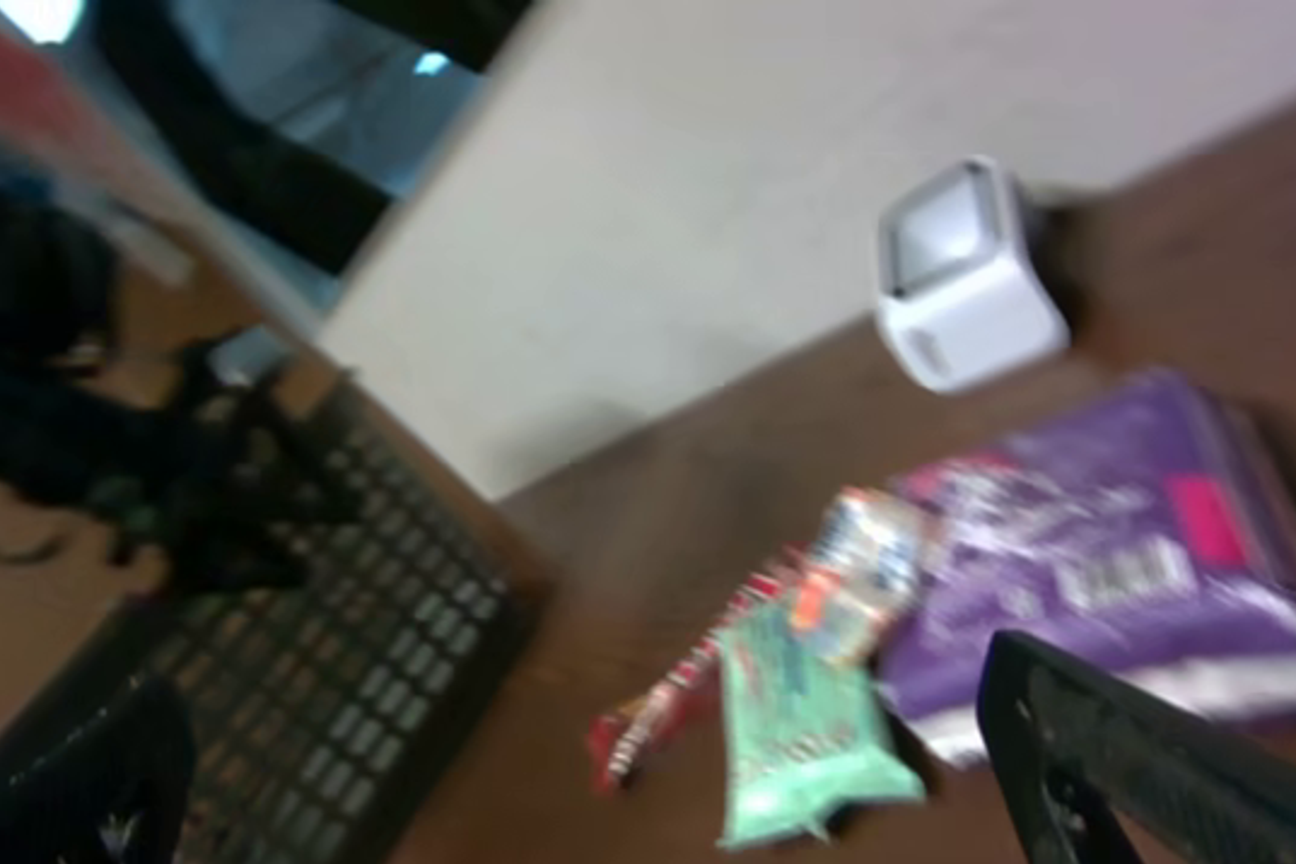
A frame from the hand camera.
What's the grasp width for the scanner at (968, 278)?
8.9cm
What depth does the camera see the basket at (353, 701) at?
60.7cm
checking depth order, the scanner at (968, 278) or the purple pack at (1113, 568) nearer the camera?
The purple pack
